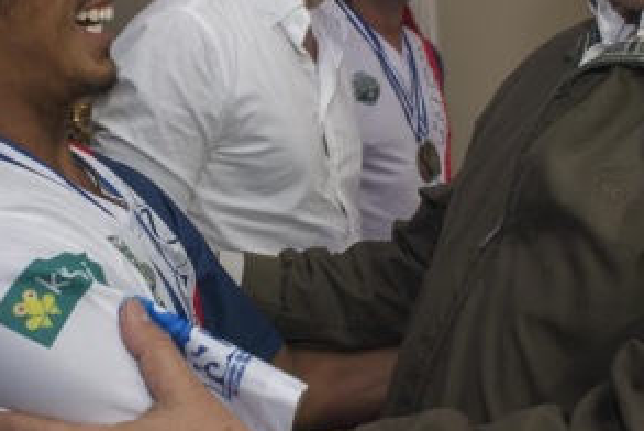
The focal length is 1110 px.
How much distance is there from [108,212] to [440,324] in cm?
38

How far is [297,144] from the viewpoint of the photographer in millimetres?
2342

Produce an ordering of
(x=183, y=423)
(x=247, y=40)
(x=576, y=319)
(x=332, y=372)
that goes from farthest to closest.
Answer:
(x=247, y=40), (x=332, y=372), (x=576, y=319), (x=183, y=423)

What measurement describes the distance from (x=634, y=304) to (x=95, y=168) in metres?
0.68

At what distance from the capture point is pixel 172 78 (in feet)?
7.15

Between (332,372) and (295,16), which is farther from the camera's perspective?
(295,16)

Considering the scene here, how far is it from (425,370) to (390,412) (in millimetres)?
92

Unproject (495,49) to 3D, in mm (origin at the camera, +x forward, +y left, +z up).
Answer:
(6346, -1005, 961)

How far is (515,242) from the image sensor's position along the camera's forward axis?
45.4 inches

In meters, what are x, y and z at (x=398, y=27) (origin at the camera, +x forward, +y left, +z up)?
(3.96, -0.28, 0.68)

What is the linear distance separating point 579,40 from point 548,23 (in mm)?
5064

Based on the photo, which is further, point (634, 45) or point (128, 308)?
point (634, 45)

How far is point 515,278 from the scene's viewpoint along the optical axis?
1.13 metres

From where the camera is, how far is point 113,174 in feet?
4.60

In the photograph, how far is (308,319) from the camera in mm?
1654

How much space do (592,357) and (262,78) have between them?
1.36 metres

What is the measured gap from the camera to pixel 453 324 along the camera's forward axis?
3.92ft

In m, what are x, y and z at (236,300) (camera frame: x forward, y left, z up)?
(1.45, 0.11, -0.11)

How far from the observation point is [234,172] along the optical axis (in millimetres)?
2299

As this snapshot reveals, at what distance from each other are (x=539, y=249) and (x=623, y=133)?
0.14 meters

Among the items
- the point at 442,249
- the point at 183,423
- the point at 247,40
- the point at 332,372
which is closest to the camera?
the point at 183,423

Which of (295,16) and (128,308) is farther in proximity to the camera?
(295,16)

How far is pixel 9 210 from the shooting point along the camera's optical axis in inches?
38.9
